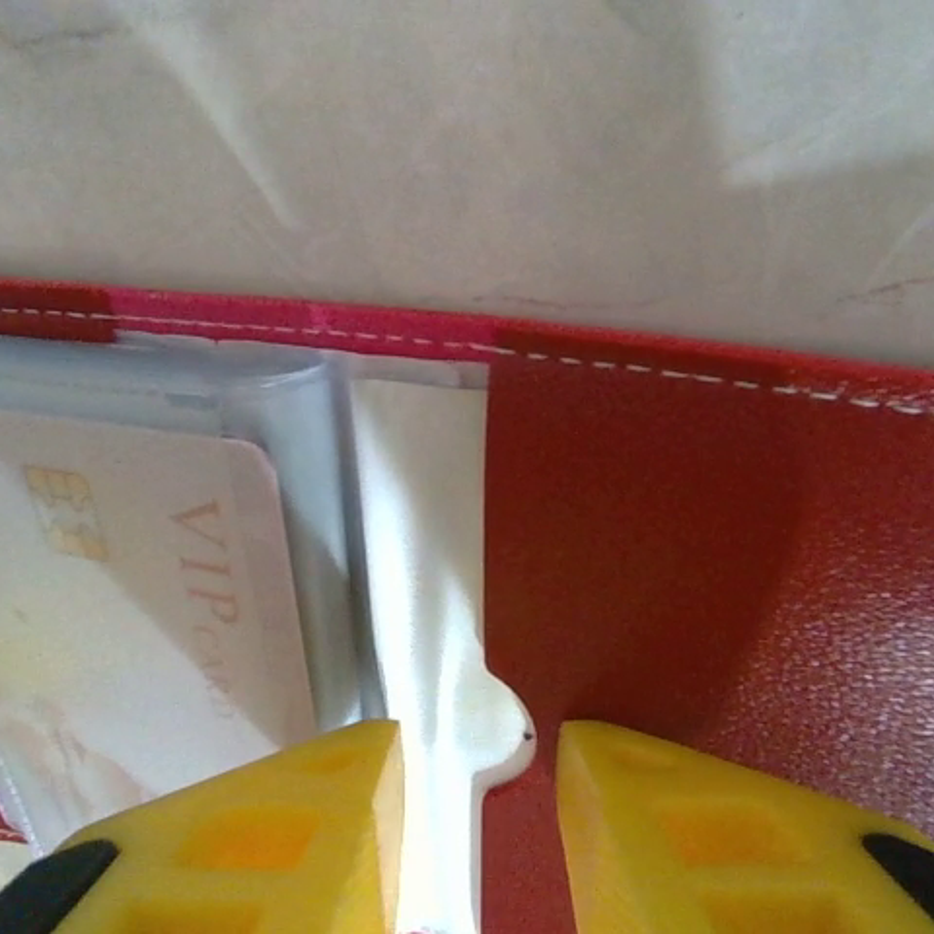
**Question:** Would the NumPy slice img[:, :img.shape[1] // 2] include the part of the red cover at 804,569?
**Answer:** No

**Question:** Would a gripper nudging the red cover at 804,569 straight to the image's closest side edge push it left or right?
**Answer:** Right

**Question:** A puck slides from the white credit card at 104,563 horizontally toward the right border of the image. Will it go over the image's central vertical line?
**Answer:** Yes

